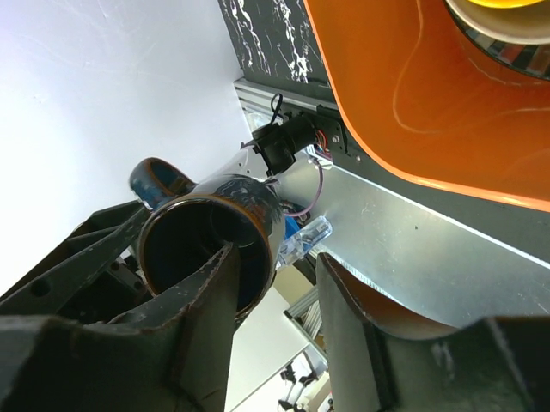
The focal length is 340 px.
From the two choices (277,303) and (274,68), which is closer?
(274,68)

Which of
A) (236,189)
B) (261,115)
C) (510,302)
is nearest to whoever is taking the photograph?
(236,189)

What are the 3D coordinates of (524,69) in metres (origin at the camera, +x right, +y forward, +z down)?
(0.175, 0.237, -0.100)

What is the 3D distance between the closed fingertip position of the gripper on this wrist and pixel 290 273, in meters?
2.639

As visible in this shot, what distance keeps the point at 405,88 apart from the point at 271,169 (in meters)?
0.325

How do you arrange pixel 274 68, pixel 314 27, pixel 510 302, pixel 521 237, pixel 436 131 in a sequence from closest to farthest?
pixel 314 27 < pixel 436 131 < pixel 521 237 < pixel 510 302 < pixel 274 68

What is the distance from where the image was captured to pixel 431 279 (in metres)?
0.624

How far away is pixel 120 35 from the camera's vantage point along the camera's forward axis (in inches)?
27.13

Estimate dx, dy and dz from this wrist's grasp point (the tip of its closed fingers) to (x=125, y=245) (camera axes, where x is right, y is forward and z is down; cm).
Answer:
(-7.7, 2.3, -0.1)

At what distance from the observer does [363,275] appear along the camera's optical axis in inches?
34.30

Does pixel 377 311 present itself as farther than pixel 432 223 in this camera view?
No

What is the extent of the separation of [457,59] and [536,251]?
0.257 m

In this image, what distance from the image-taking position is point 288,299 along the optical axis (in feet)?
8.303

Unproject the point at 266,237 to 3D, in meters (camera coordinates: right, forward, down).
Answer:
(-0.005, 0.151, 0.012)

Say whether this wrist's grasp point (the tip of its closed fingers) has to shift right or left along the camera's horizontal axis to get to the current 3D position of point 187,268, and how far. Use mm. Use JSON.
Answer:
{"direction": "left", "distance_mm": 48}

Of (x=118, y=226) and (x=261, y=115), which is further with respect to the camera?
(x=261, y=115)

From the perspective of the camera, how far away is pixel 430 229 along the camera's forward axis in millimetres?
546

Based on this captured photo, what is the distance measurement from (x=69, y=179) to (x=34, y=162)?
0.074 meters

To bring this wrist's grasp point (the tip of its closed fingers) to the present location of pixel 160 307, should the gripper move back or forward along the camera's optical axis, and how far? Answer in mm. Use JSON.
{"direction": "back", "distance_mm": 71}

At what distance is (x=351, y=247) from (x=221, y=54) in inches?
22.56

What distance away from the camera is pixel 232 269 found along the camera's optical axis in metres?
0.126

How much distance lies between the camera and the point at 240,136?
95.0cm

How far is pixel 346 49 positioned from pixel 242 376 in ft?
7.217

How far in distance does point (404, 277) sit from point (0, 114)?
2.844ft

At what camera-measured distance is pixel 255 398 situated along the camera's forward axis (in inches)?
82.80

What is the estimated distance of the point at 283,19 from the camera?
56.2 centimetres

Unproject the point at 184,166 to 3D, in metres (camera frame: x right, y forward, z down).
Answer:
(-0.251, 0.898, -0.114)
